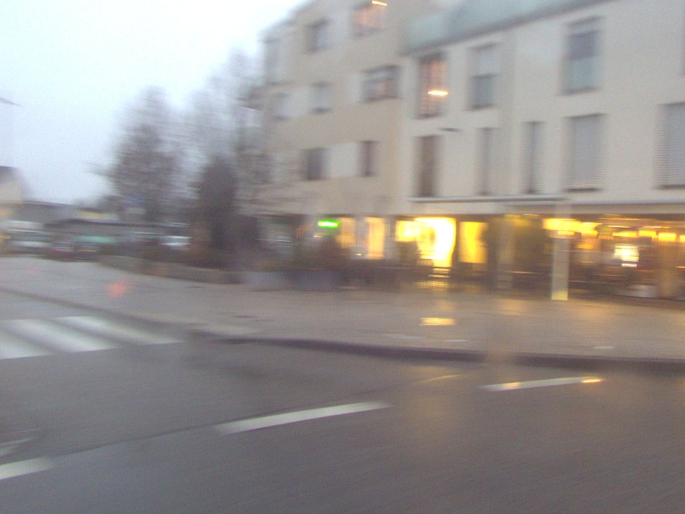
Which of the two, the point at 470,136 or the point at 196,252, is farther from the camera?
the point at 196,252

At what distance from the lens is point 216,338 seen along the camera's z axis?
9102 mm

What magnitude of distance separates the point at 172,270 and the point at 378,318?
1283 cm

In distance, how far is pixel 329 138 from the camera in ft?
85.7

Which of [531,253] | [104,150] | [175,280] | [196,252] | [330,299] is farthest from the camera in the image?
[104,150]

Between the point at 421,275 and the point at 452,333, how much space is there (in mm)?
8080

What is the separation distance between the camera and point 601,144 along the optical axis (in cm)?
1738

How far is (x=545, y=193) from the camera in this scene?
15.4 meters

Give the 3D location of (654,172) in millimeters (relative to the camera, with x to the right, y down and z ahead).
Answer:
(9401, -2442, 16253)

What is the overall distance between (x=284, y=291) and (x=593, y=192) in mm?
10445

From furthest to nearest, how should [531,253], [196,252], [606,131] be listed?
[196,252]
[531,253]
[606,131]

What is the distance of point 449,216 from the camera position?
86.4ft

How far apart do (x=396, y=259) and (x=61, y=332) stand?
11.6m

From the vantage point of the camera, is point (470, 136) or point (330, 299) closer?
point (330, 299)

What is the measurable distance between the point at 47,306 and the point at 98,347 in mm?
5586

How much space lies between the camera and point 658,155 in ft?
53.1

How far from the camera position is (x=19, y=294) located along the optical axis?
15.0 meters

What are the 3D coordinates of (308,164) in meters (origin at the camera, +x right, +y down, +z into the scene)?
(-1.76, -4.58, 27.77)

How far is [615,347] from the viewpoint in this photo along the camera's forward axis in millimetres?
7855

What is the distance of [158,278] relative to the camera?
20160mm

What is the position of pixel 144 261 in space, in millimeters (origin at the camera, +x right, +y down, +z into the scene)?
(-8439, 171, 23198)

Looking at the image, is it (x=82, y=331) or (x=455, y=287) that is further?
(x=455, y=287)

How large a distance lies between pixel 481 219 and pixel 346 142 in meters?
7.13
